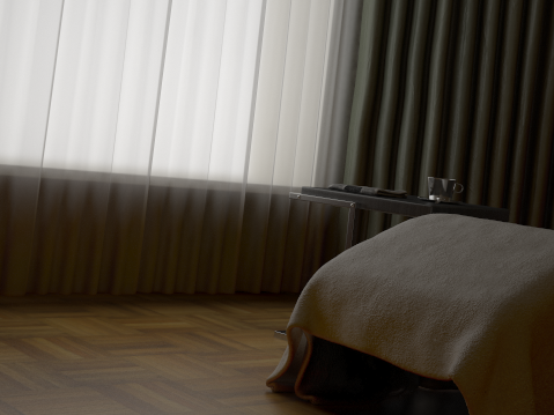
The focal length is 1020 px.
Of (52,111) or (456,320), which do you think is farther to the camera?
(52,111)

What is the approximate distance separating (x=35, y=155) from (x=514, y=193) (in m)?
2.03

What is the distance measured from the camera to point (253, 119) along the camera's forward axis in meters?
4.08

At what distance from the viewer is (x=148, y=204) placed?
12.7 ft

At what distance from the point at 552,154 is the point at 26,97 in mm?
2277

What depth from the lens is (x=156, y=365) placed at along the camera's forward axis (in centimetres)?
290

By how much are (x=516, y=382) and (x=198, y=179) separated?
6.41 ft

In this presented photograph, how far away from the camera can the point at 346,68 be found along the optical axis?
4.41m

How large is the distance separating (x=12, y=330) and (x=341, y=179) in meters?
1.80

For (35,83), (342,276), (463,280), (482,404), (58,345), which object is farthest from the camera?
(35,83)

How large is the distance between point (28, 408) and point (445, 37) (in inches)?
103

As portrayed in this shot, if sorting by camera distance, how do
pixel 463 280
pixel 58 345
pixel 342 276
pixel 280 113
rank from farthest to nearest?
pixel 280 113, pixel 58 345, pixel 342 276, pixel 463 280

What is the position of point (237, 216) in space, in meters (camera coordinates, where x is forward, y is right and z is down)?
(4.09, -0.16, 0.04)

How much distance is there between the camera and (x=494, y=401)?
2.25m

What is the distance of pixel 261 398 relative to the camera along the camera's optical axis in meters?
2.69

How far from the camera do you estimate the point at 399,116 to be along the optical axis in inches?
174

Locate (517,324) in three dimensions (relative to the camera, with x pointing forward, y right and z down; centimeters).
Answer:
(227, 52, 25)

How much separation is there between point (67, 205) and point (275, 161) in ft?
3.23

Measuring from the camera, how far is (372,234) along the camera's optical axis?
4.40 metres

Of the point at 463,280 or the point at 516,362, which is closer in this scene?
the point at 516,362

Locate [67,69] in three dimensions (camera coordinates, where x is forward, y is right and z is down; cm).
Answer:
(353, -73, -48)

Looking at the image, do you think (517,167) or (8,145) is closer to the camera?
(8,145)

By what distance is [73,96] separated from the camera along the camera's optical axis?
11.7 ft
